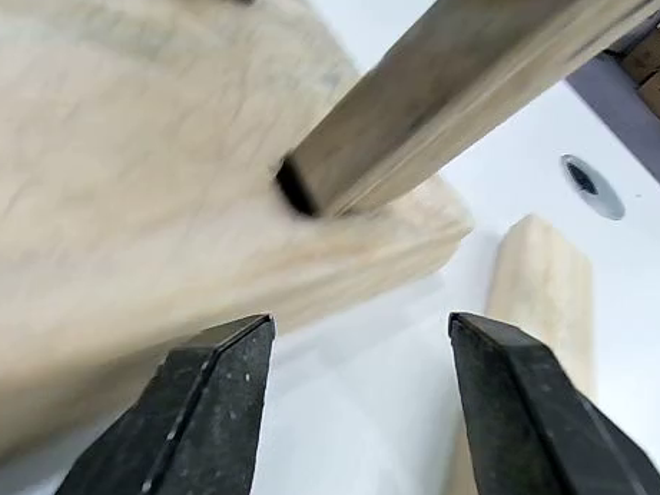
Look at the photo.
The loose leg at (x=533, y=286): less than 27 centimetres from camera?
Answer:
Yes.
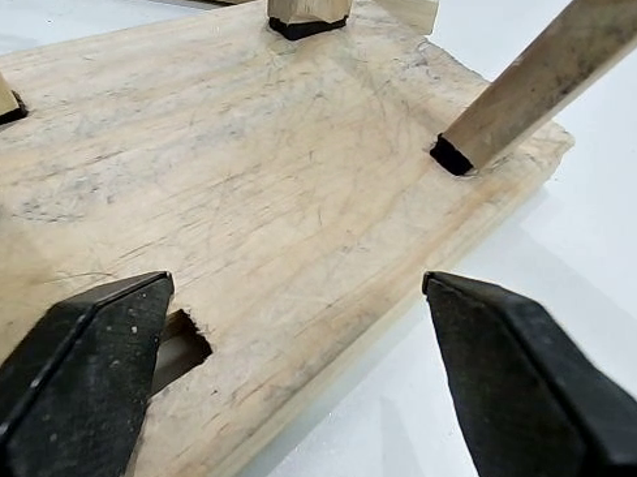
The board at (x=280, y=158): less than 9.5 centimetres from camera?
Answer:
No.
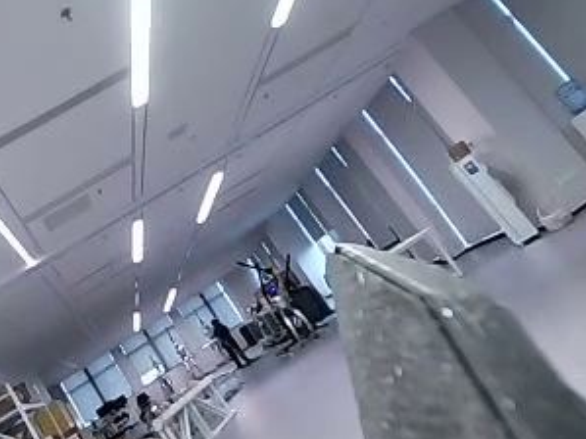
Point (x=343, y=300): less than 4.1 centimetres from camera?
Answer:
No.
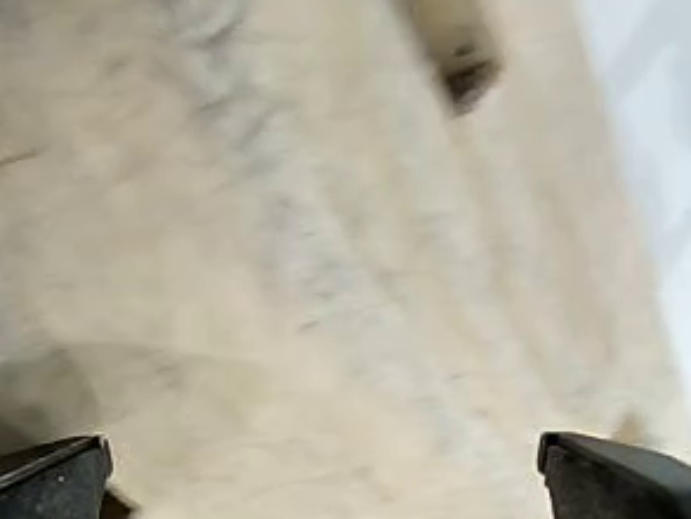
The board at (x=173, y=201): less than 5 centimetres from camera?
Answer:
No.
